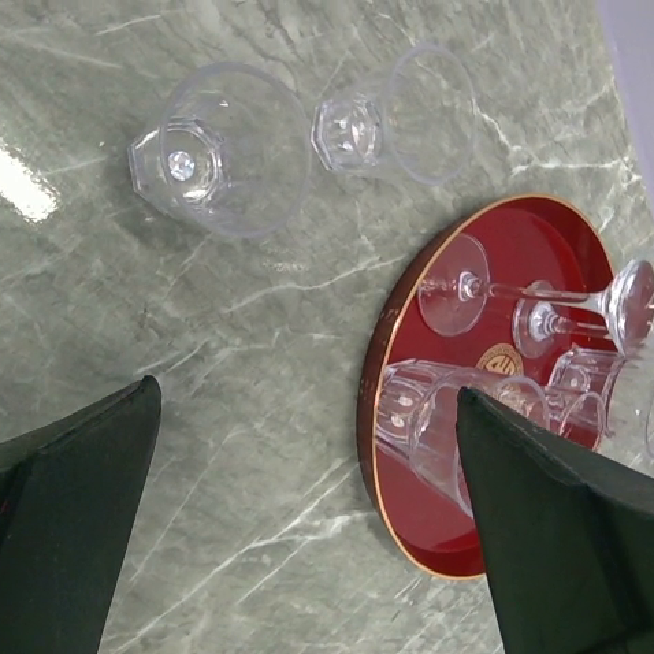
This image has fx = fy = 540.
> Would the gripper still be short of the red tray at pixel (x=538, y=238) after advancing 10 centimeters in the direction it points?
Yes
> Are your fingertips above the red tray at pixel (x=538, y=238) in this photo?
No.
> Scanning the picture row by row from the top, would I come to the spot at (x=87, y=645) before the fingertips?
No.
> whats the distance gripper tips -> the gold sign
The gap from the gripper tips to the gold sign is around 31.6 centimeters.
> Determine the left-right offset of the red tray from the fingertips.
Seen from the wrist camera, the red tray is offset from the fingertips by 17.4 centimeters right.
